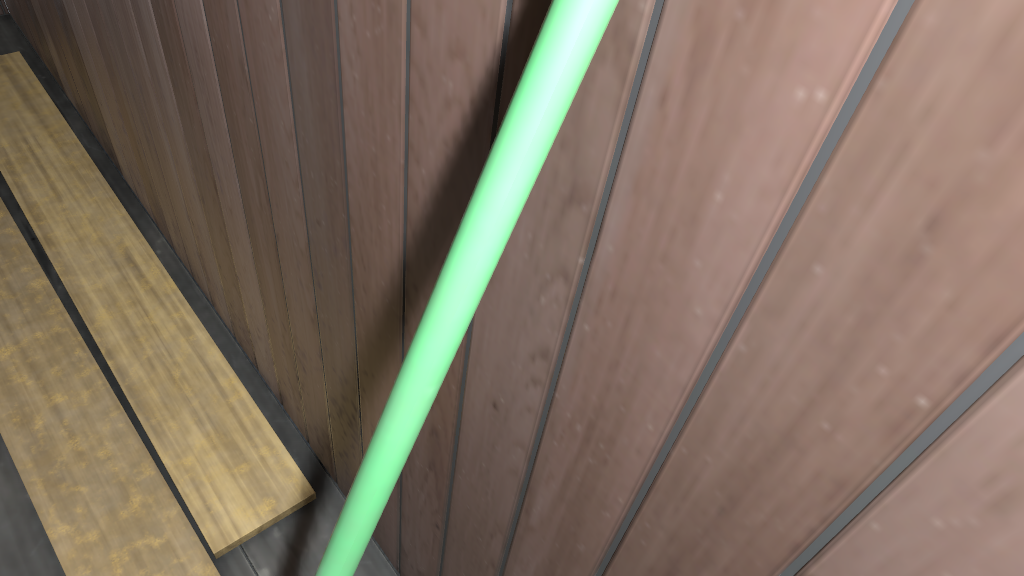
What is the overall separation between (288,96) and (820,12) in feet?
1.844

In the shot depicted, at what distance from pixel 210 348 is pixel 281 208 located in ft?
2.183

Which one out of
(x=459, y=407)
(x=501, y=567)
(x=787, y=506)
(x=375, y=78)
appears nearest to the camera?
(x=787, y=506)

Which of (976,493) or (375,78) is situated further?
(375,78)

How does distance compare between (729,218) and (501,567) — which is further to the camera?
(501,567)

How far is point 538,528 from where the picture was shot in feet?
2.213

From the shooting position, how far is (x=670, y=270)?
0.392m

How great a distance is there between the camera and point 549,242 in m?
0.470

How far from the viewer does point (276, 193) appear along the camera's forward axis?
873 millimetres

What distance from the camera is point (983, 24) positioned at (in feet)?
0.763

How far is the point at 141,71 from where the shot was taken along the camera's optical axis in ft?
3.791

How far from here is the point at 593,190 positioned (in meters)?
0.415

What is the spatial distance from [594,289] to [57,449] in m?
1.185

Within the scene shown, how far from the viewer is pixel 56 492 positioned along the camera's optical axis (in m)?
1.207

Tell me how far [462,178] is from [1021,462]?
0.363 m

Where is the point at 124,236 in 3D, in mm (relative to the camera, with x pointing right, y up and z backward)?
(-842, 112, -1600)

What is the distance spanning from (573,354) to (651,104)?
20.2 cm

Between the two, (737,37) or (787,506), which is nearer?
(737,37)

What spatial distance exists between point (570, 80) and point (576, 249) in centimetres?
17.5

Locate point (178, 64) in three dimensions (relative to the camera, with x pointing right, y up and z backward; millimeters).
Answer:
(-441, 296, -974)

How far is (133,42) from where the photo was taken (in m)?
1.118

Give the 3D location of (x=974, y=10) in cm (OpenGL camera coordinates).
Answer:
(14.6, 8.8, -23.3)

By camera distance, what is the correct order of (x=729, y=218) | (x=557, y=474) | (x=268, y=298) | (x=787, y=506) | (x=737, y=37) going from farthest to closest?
(x=268, y=298)
(x=557, y=474)
(x=787, y=506)
(x=729, y=218)
(x=737, y=37)
